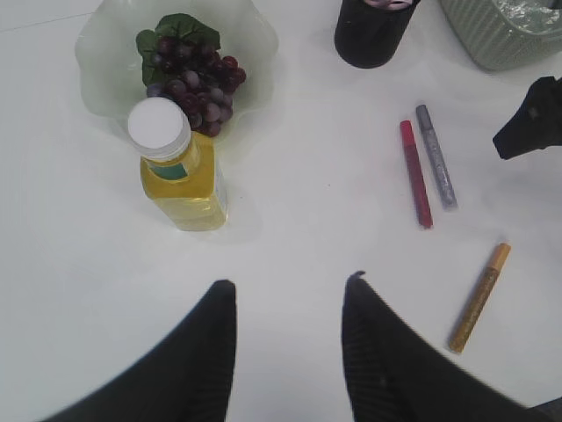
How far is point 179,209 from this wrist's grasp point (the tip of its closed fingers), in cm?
27.7

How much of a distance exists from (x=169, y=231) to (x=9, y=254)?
16.8 cm

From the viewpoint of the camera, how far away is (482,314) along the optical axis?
0.454m

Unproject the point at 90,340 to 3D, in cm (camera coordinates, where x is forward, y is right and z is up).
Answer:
(43.7, -19.2, -14.4)

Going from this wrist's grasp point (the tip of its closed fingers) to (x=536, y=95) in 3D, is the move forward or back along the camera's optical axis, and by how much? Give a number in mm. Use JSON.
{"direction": "forward", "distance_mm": 215}

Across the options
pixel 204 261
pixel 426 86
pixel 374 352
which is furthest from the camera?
pixel 426 86

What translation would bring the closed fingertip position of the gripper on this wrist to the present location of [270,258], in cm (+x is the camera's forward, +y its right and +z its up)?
(34.4, -1.4, -3.5)

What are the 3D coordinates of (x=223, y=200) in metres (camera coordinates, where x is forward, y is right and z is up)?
(0.434, -0.058, -0.003)

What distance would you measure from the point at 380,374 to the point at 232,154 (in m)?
0.432

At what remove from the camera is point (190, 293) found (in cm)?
45.3

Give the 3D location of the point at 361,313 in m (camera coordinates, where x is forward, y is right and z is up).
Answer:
(0.097, 0.018, -0.026)

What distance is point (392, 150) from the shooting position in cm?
50.4

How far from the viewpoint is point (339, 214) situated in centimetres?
48.0

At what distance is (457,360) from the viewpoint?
0.441 m

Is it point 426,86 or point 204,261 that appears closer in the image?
point 204,261

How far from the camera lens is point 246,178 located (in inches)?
19.30

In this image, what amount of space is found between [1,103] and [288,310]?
1.345 feet

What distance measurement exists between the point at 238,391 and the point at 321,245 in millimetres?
168

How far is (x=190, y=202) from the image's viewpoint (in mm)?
361

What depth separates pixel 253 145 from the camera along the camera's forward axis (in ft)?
1.649

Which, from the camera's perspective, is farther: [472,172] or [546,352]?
[472,172]

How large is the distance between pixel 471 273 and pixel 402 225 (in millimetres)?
87

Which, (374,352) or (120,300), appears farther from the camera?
(120,300)

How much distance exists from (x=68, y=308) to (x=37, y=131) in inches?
8.13

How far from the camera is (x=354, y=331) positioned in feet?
0.335

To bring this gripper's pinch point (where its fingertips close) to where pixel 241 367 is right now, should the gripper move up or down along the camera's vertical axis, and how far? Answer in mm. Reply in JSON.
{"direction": "down", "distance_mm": 138}

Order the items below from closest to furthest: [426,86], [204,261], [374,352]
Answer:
[374,352]
[204,261]
[426,86]
